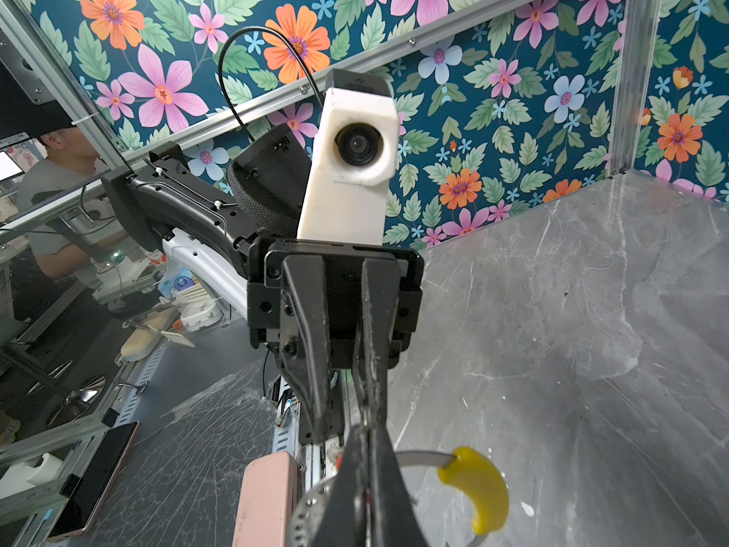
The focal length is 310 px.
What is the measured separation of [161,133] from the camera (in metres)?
0.593

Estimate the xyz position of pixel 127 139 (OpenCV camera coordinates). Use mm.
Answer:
(-457, -244, 591)

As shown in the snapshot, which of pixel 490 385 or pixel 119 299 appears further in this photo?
pixel 119 299

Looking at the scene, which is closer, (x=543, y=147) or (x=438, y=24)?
(x=438, y=24)

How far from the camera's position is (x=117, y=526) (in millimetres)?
476

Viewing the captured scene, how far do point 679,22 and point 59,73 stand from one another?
1069 mm

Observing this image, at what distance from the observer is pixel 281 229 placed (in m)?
0.232

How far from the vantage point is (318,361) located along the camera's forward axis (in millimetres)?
117

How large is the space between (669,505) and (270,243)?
431 millimetres

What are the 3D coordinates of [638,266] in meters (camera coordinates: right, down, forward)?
(0.446, -0.010, 0.495)

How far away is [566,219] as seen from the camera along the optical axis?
0.635 metres

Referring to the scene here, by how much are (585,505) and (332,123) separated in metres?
0.417

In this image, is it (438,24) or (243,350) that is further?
(243,350)

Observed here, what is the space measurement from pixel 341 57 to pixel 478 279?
47.1 centimetres

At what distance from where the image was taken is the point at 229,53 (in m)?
0.540

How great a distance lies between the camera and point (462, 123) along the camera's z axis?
2.148 feet

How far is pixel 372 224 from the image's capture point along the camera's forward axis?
178 mm
